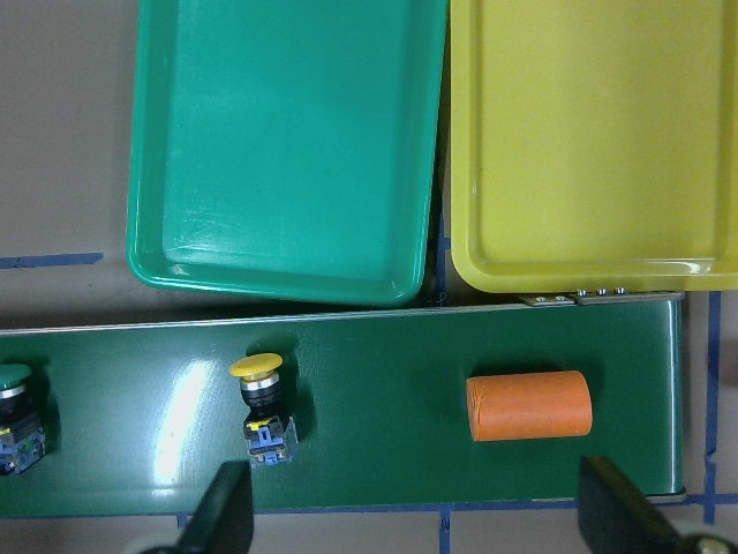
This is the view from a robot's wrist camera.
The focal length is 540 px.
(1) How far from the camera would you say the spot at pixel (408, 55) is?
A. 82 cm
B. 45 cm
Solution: B
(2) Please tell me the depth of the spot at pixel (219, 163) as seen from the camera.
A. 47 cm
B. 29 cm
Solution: A
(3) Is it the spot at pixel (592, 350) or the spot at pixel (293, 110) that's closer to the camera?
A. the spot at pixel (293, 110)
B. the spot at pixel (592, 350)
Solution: B
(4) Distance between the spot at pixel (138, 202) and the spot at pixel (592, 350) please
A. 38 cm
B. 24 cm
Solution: A
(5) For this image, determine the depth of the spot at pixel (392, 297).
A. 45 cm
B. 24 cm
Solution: A
